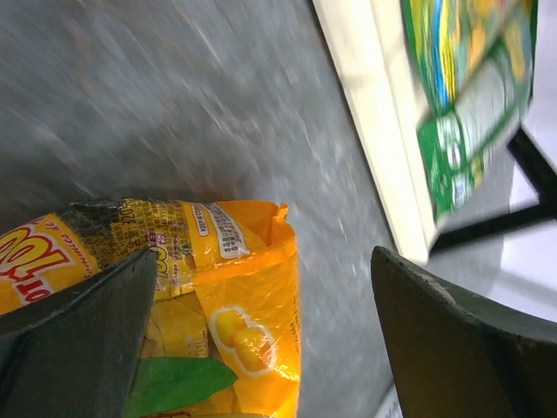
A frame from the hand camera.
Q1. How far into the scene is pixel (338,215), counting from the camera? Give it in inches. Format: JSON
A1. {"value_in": 11.2}

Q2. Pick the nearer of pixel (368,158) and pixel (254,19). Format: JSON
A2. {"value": "pixel (254,19)"}

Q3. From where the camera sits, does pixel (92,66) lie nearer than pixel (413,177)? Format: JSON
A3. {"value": true}

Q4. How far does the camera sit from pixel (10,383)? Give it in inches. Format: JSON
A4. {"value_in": 2.5}

